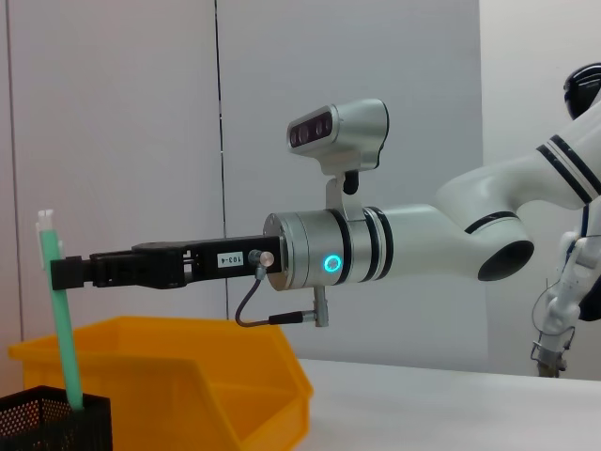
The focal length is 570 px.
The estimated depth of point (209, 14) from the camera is 920 mm.
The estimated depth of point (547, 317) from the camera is 1848 mm.
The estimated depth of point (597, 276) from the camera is 1733 mm.
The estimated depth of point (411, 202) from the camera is 826 mm.
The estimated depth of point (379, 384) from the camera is 705 mm.
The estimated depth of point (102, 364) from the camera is 435 mm.
